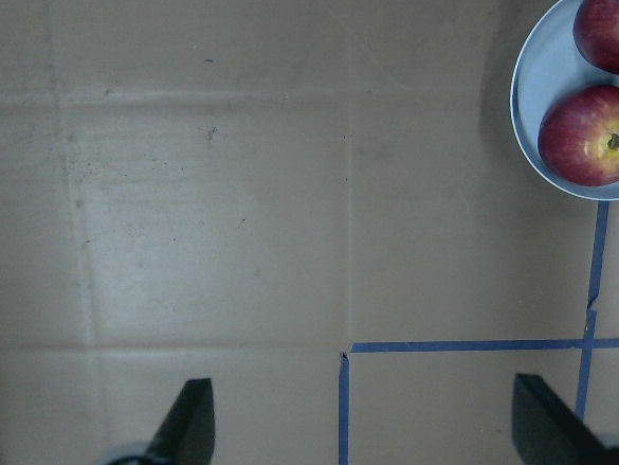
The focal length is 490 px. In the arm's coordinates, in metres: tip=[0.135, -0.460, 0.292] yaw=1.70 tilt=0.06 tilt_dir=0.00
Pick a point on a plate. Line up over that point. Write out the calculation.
Plate: pixel (533, 93)
Going straight down, the gripper lands at: (340, 226)
Gap right in the image: about 0.166 m
Gap up in the image: about 0.116 m
Image right, in the arm's axes = (cos(yaw), sin(yaw)) = (cos(1.70), sin(1.70)) = (-0.129, 0.992)
Image up, in the arm's axes = (-sin(yaw), cos(yaw)) = (-0.992, -0.129)
Move = gap right * image right + gap up * image up = 0.166 * (-0.129, 0.992) + 0.116 * (-0.992, -0.129) = (-0.136, 0.150) m
Goal = tip + move = (0.135, -0.460) + (-0.136, 0.150) = (-0.001, -0.310) m
Distance to move = sqrt((-0.136)^2 + 0.150^2) = 0.202 m
Lined up before the move (within 0.02 m)? 0.202 >= 0.02, so no
